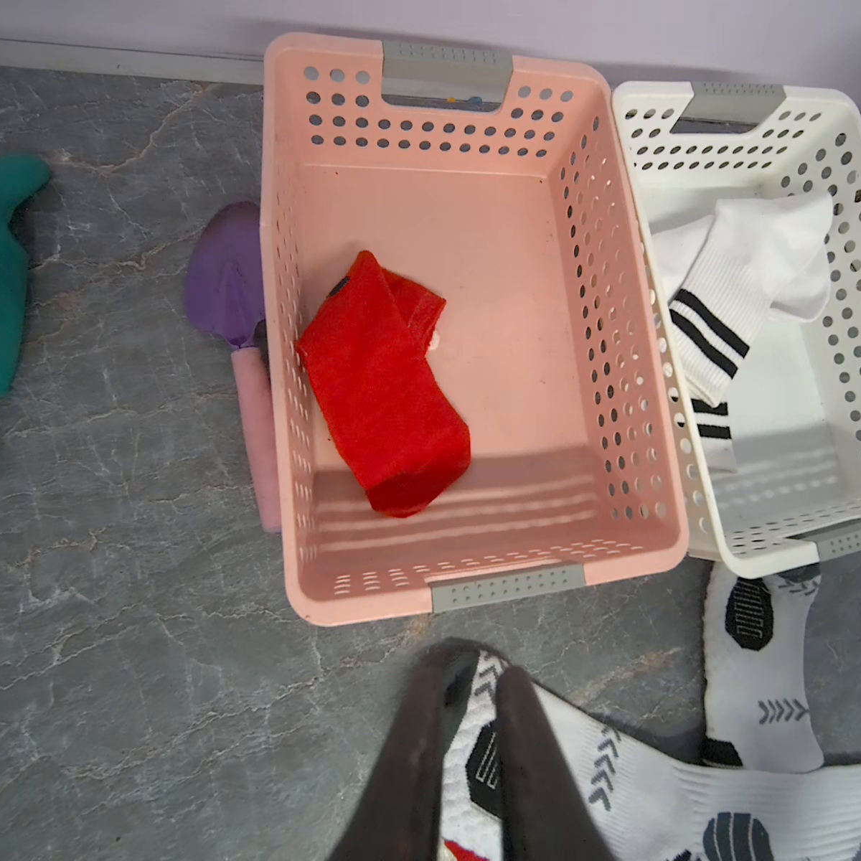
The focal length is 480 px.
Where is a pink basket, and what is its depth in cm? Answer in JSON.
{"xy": [485, 201], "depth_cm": 36.8}
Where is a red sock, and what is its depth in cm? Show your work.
Position in the image: (399, 432)
Endpoints: (350, 270), (436, 496)
Span in pixels = √((436 - 350)² + (496 - 270)²) = 242 px
Actual span ≈ 14.5 cm
Depth = focal length × actual span / span in pixels = 480 × 14.5 / 242 = 28.8 cm
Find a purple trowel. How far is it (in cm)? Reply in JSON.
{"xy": [227, 312], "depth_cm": 29.2}
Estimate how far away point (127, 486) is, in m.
0.29
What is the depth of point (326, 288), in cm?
33.2
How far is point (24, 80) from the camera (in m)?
0.32
